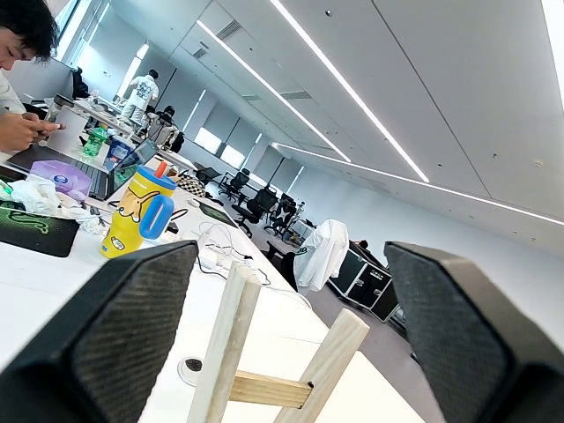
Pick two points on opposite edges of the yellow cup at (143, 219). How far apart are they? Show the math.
Actual size ≈ 10.8 cm
Opposite edges: (118, 207), (163, 230)
Apparent size = √((163 − 118)² + (230 − 207)²) = 51 px
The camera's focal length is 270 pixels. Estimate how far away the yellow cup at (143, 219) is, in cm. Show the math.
Depth = focal length × actual size / apparent size = 270 × 10.8 / 51 = 57.2 cm
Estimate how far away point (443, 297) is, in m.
0.064
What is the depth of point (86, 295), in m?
0.056
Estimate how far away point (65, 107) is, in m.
0.968
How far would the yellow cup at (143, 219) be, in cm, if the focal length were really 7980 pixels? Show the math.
Depth = focal length × actual size / apparent size = 7980 × 10.8 / 51 = 1689.9 cm
